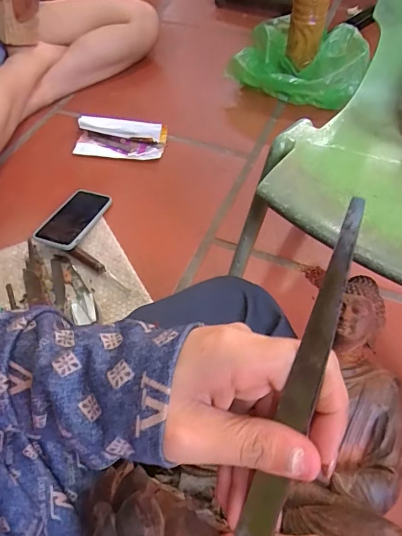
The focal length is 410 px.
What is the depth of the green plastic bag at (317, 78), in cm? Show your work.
Edge pixels: (231, 58), (363, 78)
Physical size across the line of sight ~ 31.2 cm
Size in pixels = sqrt((363 - 231)**2 + (78 - 58)**2) = 134 px
Distance = focal length * physical size / size in pixels = 410 * 31.2 / 134 = 95.5 cm
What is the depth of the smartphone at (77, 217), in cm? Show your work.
Edge pixels: (99, 193), (50, 246)
Physical size across the line of sight ~ 13.5 cm
Size in pixels = sqrt((99 - 50)**2 + (246 - 193)**2) = 72 px
Distance = focal length * physical size / size in pixels = 410 * 13.5 / 72 = 76.9 cm
